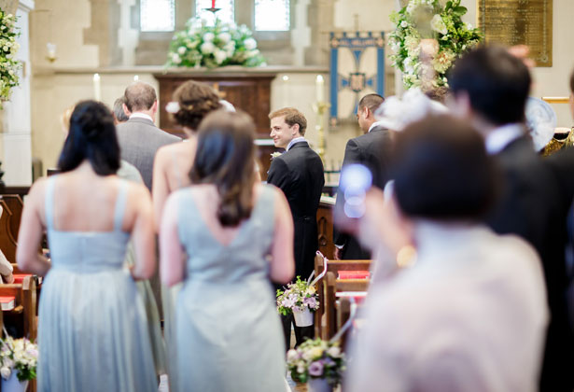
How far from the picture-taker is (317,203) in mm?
4809

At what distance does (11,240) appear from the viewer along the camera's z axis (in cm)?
669

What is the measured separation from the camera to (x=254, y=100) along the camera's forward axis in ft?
37.2

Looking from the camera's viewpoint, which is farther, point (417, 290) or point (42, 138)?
point (42, 138)

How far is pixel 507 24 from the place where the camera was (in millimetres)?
5605

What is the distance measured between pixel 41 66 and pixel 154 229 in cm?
1041

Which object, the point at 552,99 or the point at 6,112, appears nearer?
the point at 552,99

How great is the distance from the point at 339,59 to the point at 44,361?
958 centimetres

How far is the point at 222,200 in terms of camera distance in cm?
222

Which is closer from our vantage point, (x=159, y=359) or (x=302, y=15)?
(x=159, y=359)

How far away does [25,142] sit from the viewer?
11.4 meters

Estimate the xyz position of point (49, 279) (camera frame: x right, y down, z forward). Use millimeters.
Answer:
(-873, 308, 2623)

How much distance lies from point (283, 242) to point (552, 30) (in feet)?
14.0

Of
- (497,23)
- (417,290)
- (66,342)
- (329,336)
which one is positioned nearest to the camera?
(417,290)

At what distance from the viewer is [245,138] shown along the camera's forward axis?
2.25 m

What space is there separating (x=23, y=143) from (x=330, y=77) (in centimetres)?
503

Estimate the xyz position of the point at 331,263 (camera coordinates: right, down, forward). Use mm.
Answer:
(238, 359, 3781)

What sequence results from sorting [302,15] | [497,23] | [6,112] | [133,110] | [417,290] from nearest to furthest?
[417,290] → [133,110] → [497,23] → [6,112] → [302,15]

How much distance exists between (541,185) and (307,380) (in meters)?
1.36

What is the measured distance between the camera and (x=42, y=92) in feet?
39.5

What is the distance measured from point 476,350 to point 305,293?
10.2ft

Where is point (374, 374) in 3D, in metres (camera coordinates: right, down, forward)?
(0.15, 0.30, 1.20)

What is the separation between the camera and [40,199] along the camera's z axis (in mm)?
2506
